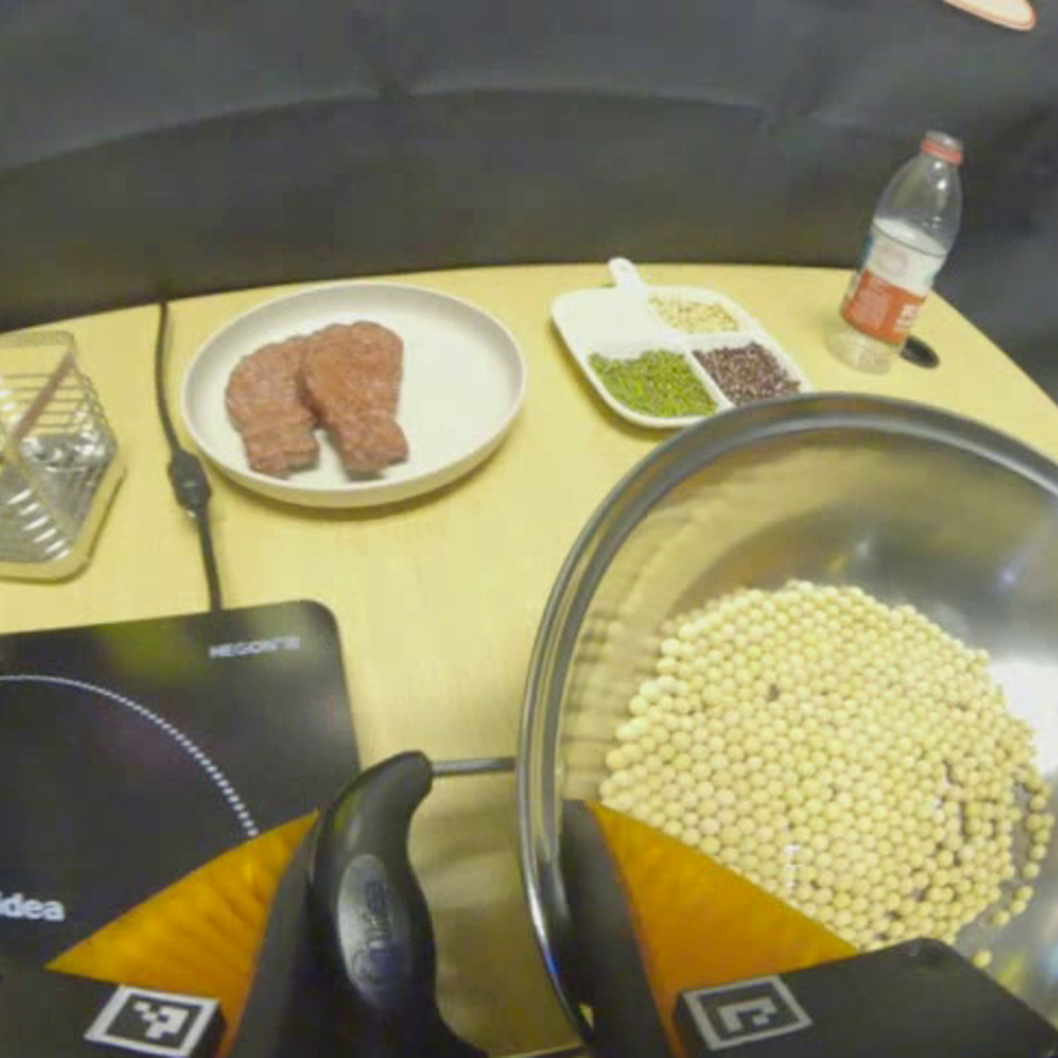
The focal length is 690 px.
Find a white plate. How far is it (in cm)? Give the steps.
Location: (463, 366)
Edges: (183, 395), (522, 395)
Size in the image = 522 - 183 = 339 px
True size ≈ 21.6 cm
Distance from the camera = focal length * true size / size in the image = 690 * 21.6 / 339 = 44.0 cm
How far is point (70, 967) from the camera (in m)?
0.071
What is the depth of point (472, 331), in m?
0.465
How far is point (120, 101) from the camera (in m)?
0.369
